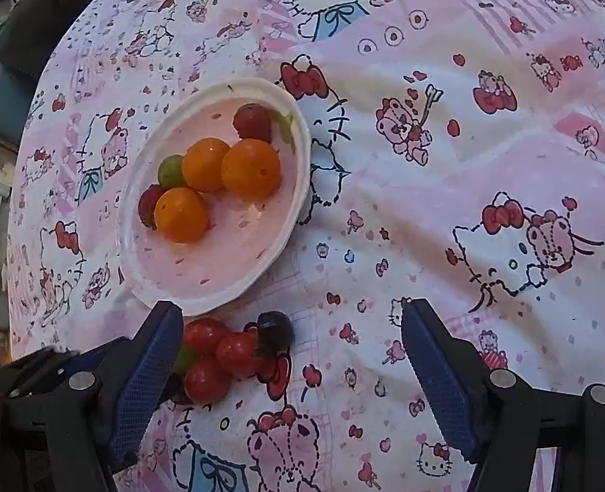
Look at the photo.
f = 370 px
Check: pixel 480,382 nearer than 4.4 inches to camera? Answer: yes
Work out how far the pink patterned bedspread near 517,110 is from the camera's viewpoint. Use a full sentence. Answer: The pink patterned bedspread near 517,110 sits 7.1 inches from the camera.
In terms of distance from the camera, by what margin does pixel 144,117 exceed pixel 324,68? Use a full sentence. Answer: The distance from the camera to pixel 144,117 minus the distance to pixel 324,68 comes out to 4.7 inches.
Pixel 457,175 vs pixel 532,215: is the first one farther from the camera? Answer: yes
Could you tell me how far apart the pink patterned bedspread near 517,110 and pixel 144,117 really are? Use a full sentence. Answer: The distance of the pink patterned bedspread near 517,110 from pixel 144,117 is about 14.1 inches.
Could you check if pixel 32,161 is closer to the camera than 10 inches? Answer: no
Checking: how far is pixel 209,410 from my camera right now? Tell me briefly. Answer: Pixel 209,410 has a depth from the camera of 9.1 inches.
